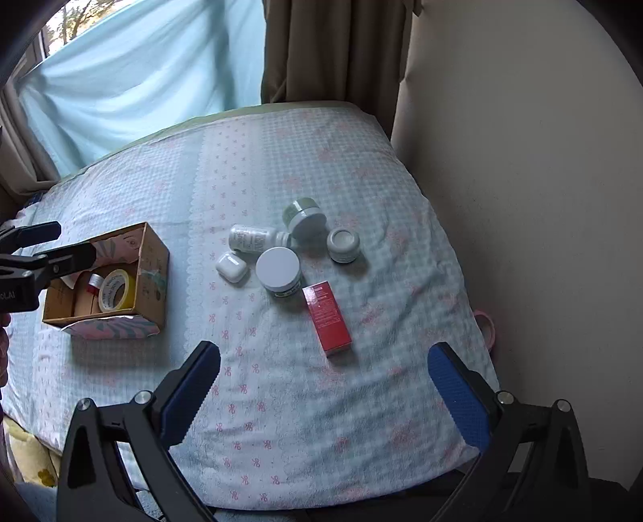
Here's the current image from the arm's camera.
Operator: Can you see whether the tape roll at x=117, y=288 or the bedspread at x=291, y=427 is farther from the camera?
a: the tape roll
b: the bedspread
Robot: a
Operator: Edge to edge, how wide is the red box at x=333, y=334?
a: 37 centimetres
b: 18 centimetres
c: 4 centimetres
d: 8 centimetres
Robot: c
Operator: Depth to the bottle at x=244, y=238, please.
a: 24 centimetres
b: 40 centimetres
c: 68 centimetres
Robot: b
